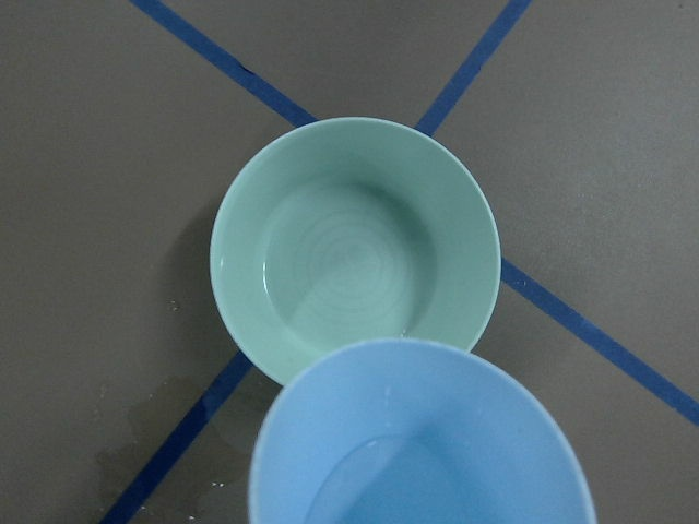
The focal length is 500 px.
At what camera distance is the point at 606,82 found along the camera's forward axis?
0.273 meters

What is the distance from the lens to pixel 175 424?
238 millimetres

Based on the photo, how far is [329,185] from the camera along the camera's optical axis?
0.812ft

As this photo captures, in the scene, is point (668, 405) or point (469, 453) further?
point (668, 405)

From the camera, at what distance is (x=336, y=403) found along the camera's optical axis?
151 mm

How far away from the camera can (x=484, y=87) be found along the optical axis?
0.269 metres

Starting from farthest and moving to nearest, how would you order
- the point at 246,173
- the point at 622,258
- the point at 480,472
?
the point at 622,258 > the point at 246,173 > the point at 480,472

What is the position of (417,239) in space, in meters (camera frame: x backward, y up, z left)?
(-0.248, 0.010, -0.034)

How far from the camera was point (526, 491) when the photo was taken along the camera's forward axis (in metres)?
0.147

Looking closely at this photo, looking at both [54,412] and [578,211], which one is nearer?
[54,412]

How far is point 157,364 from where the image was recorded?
0.792 feet

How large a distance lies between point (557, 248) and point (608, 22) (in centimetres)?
13.3

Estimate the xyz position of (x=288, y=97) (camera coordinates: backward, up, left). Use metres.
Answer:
(-0.264, 0.085, 0.032)

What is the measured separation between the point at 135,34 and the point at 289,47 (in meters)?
0.081

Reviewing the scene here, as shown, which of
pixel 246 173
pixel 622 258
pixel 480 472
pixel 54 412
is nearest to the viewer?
pixel 480 472

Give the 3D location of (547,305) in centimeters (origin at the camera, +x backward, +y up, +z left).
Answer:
(-25.4, -2.3, -10.0)

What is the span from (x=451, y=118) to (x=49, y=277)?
0.218 m

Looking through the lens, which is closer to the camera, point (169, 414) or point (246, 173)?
point (246, 173)

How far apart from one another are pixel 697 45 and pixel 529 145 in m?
0.116

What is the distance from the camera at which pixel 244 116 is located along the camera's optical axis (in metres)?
0.262

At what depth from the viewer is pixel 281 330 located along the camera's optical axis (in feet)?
0.781

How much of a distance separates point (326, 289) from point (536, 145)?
13.5 cm

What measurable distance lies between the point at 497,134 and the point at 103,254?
0.689 ft
